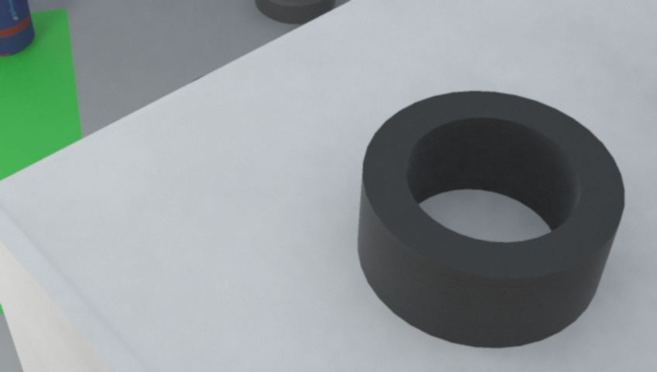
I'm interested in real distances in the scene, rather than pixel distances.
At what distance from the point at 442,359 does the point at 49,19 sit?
101.0 cm

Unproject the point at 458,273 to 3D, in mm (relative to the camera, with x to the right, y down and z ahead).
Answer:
(52, 35, 411)

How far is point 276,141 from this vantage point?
52.8cm

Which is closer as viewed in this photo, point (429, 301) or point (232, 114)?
point (429, 301)

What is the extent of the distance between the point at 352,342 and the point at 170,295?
0.276 ft

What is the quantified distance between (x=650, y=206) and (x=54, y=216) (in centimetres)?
28.9

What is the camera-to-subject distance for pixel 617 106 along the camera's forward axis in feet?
1.818

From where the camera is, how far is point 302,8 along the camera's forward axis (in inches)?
51.30

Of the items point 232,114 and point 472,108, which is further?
point 232,114

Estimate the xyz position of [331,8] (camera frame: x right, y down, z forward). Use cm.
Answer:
(0.4, -23.2, 133.6)

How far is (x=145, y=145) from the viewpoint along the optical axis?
0.524m

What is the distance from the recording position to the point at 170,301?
455mm

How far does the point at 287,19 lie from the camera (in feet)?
4.313

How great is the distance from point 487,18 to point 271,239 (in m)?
0.213

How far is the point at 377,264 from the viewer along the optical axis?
44.7 centimetres

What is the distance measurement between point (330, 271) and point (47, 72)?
2.837 feet

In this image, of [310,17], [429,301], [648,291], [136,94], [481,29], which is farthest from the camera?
[310,17]

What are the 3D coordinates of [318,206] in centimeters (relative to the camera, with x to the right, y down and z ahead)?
(-0.5, 1.0, 49.7)

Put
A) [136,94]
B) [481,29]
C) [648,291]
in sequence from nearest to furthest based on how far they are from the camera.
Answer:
[648,291]
[481,29]
[136,94]

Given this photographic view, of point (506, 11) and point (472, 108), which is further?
point (506, 11)

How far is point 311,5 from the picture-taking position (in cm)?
130.3

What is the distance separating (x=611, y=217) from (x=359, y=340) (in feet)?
0.390

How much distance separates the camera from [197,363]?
433 mm
